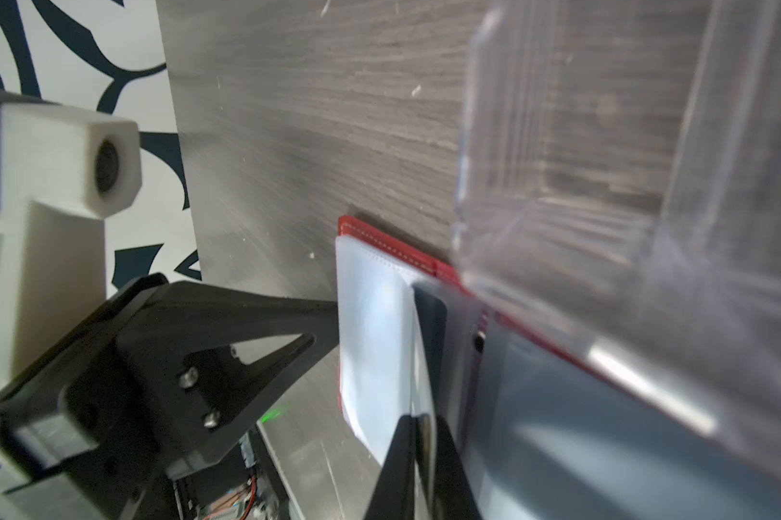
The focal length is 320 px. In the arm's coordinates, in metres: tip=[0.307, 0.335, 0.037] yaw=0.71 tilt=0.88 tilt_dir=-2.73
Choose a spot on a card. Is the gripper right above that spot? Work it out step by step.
Card: pixel (430, 324)
Going straight down, the gripper lands at: (463, 403)
Error right in the picture ≈ -0.016 m
Error up in the picture ≈ 0.021 m
Picture right, in the arm's axes = (cos(yaw), sin(yaw)) = (cos(0.71), sin(0.71)) = (0.758, 0.652)
Picture up, in the arm's axes = (-sin(yaw), cos(yaw)) = (-0.652, 0.758)
Move = error right × picture right + error up × picture up = -0.016 × (0.758, 0.652) + 0.021 × (-0.652, 0.758) = (-0.026, 0.005) m
New position = tip + move = (0.307, 0.335) + (-0.026, 0.005) = (0.281, 0.340) m
Length of the move = √((-0.026)² + 0.005²) = 0.026 m
Lined up (within 0.02 m)? 0.026 ≥ 0.02, so no
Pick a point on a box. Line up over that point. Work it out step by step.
Box: pixel (683, 154)
Going straight down, the gripper lands at: (463, 403)
Error right in the picture ≈ 0.047 m
Error up in the picture ≈ 0.073 m
Picture right, in the arm's axes = (cos(yaw), sin(yaw)) = (cos(0.71), sin(0.71)) = (0.758, 0.652)
Picture up, in the arm's axes = (-sin(yaw), cos(yaw)) = (-0.652, 0.758)
Move = error right × picture right + error up × picture up = 0.047 × (0.758, 0.652) + 0.073 × (-0.652, 0.758) = (-0.012, 0.086) m
New position = tip + move = (0.307, 0.335) + (-0.012, 0.086) = (0.295, 0.421) m
Length of the move = √((-0.012)² + 0.086²) = 0.087 m
Lined up before the move (within 0.02 m)? 0.087 ≥ 0.02, so no
